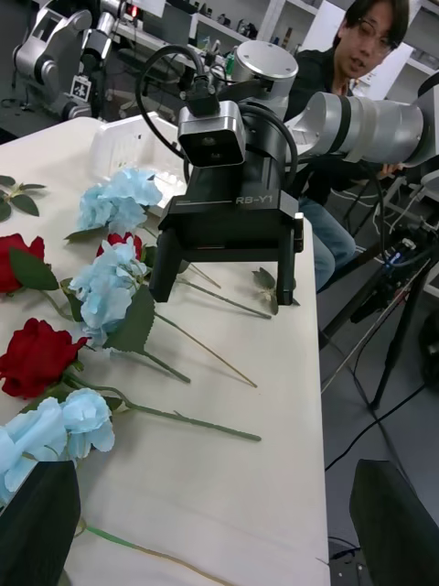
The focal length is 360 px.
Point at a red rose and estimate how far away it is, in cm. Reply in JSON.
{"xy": [36, 357], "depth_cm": 35.0}
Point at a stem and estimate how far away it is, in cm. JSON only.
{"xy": [166, 320], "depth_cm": 54.2}
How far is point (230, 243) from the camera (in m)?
0.315
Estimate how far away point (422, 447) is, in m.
1.585
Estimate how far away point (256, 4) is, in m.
4.479
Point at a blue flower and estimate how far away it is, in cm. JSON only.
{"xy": [86, 417], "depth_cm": 30.5}
